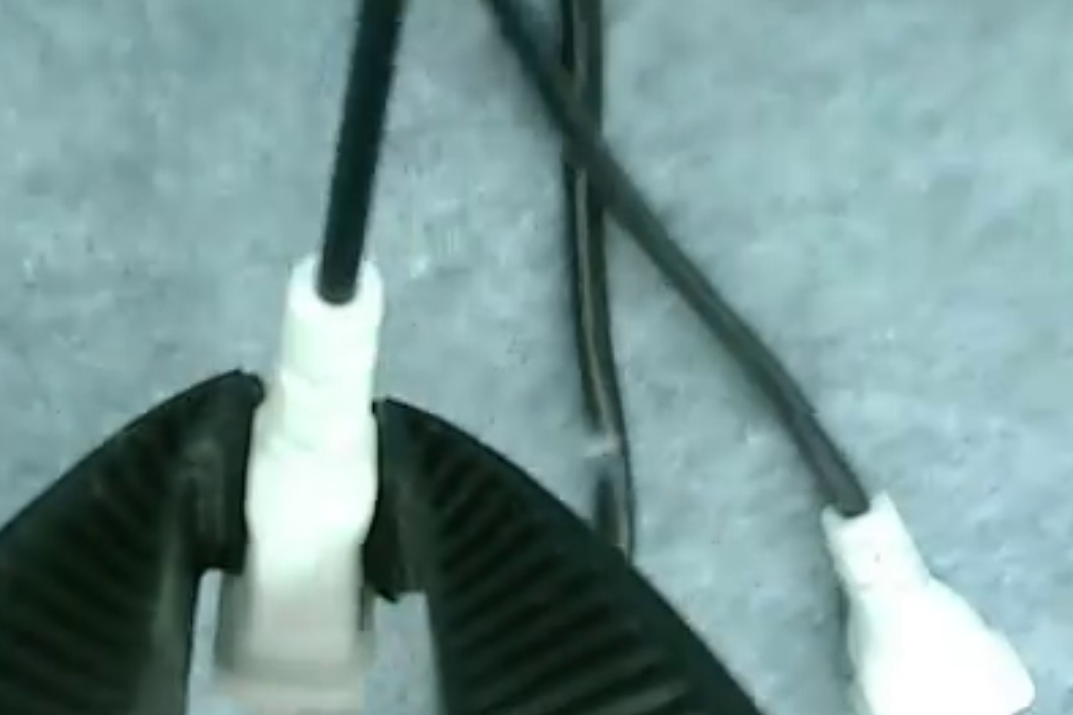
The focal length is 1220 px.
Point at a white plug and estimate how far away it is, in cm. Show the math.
Location: (941, 678)
Opposite edges: (852, 665), (982, 618)
Apparent size = √((982 − 852)² + (665 − 618)²) = 138 px
Actual size ≈ 2.0 cm
Distance = focal length × actual size ÷ apparent size = 1220 × 2.0 ÷ 138 = 17.7 cm
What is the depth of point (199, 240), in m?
0.161
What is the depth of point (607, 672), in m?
0.091
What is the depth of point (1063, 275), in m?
0.162
